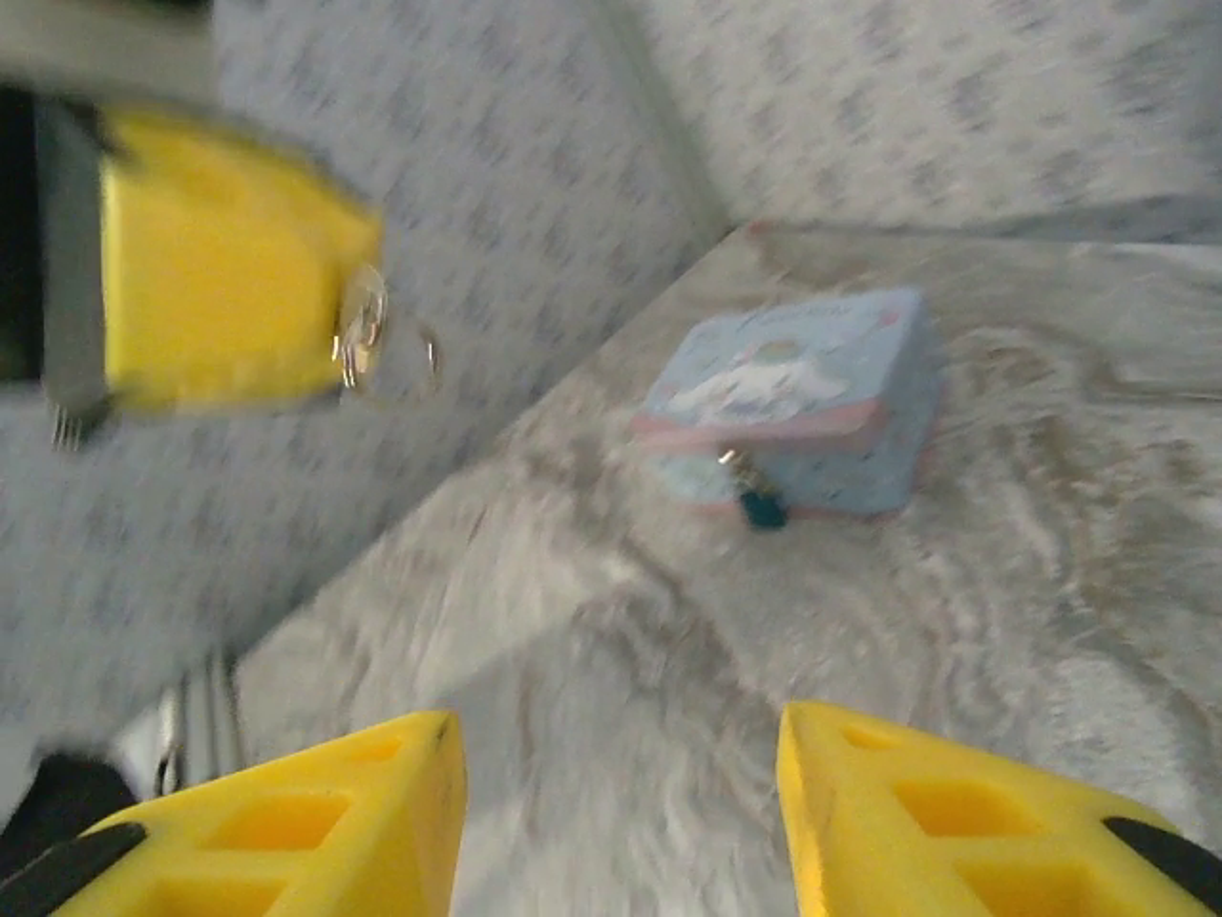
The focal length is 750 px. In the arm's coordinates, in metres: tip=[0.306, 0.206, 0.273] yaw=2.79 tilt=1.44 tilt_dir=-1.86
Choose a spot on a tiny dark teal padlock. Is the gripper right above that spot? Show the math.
Tiny dark teal padlock: at (760, 501)
Going straight down, the gripper lands: below the image
Gap right in the image ≈ -0.013 m
Gap up in the image ≈ 0.314 m
Image right, in the arm's axes = (cos(yaw), sin(yaw)) = (cos(2.79), sin(2.79)) = (-0.939, 0.344)
Image up, in the arm's axes = (-sin(yaw), cos(yaw)) = (-0.344, -0.939)
Move = gap right · image right + gap up · image up = -0.013 · (-0.939, 0.344) + 0.314 · (-0.344, -0.939) = (-0.096, -0.299) m
Goal = tip + move = (0.306, 0.206) + (-0.096, -0.299) = (0.210, -0.093) m
Distance to move = √((-0.096)² + (-0.299)²) = 0.314 m
Lined up (within 0.02 m)? 0.314 ≥ 0.02, so no
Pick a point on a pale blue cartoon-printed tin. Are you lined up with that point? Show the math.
Pale blue cartoon-printed tin: at (825, 386)
Going straight down, the gripper lands: below the image
Gap right in the image ≈ 0.050 m
Gap up in the image ≈ 0.322 m
Image right, in the arm's axes = (cos(yaw), sin(yaw)) = (cos(2.79), sin(2.79)) = (-0.939, 0.344)
Image up, in the arm's axes = (-sin(yaw), cos(yaw)) = (-0.344, -0.939)
Move = gap right · image right + gap up · image up = 0.050 · (-0.939, 0.344) + 0.322 · (-0.344, -0.939) = (-0.158, -0.285) m
Goal = tip + move = (0.306, 0.206) + (-0.158, -0.285) = (0.148, -0.079) m
Distance to move = √((-0.158)² + (-0.285)²) = 0.326 m
Lined up (within 0.02 m)? 0.326 ≥ 0.02, so no
